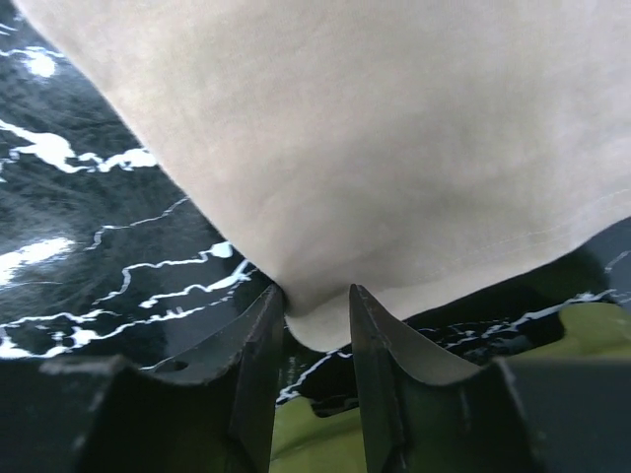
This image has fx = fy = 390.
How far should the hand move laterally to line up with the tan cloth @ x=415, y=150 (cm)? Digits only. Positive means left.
-3.2
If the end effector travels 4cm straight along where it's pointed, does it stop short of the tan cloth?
No.
